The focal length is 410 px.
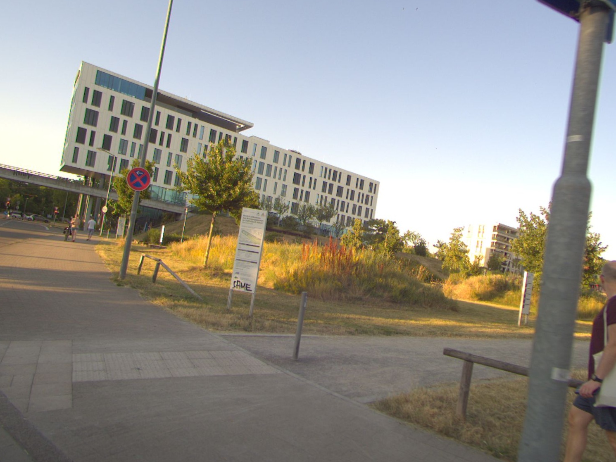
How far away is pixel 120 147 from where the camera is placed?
7820 cm

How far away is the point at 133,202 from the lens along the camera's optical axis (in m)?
25.9

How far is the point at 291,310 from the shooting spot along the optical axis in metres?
10.5

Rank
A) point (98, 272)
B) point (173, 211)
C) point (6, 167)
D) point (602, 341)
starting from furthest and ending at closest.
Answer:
point (173, 211) > point (6, 167) > point (98, 272) > point (602, 341)

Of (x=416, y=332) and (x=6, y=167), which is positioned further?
(x=6, y=167)

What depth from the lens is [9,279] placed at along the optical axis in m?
8.51

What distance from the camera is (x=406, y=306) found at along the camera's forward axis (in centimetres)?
1482

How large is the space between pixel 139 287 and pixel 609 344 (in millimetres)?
9366

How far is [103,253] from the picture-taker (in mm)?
19247

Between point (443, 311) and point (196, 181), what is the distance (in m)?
10.9

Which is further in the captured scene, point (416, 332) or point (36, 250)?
point (36, 250)

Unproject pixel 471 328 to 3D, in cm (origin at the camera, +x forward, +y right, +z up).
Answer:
(1216, 503, -289)

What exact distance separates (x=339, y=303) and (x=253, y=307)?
4.30 meters

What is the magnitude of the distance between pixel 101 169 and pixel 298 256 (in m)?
70.5

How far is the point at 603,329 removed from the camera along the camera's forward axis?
9.21 ft

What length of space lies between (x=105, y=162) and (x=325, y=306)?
7606cm

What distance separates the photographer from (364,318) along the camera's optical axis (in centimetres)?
1081

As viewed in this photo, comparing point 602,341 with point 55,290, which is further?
point 55,290

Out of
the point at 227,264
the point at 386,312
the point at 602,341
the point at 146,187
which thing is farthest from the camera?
the point at 227,264

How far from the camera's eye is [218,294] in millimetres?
11532

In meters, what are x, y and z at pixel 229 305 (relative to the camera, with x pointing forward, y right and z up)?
(9.65, -1.83, -1.69)

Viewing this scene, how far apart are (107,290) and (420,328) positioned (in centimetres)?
751

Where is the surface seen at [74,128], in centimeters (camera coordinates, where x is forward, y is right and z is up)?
(7413, -4054, 1711)
